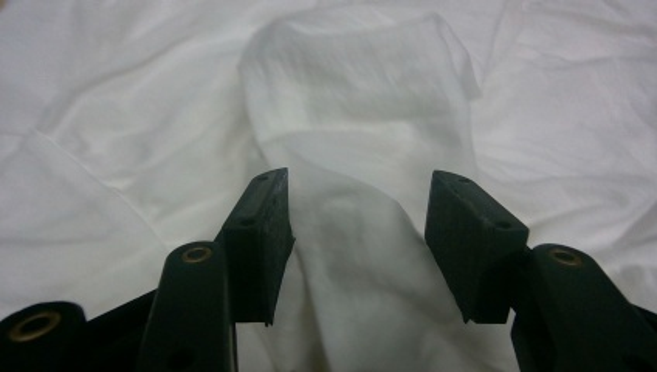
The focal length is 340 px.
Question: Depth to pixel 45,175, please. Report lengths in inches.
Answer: Its depth is about 6.9 inches.

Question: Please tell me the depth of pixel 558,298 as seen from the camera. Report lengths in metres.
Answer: The depth is 0.060 metres.

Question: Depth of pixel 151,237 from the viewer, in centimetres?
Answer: It's roughly 16.1 centimetres from the lens.

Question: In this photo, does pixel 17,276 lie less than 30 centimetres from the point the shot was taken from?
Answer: Yes.

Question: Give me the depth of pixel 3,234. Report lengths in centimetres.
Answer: I'd say 16.2 centimetres.

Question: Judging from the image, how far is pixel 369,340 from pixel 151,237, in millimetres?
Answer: Best guess: 113 millimetres.

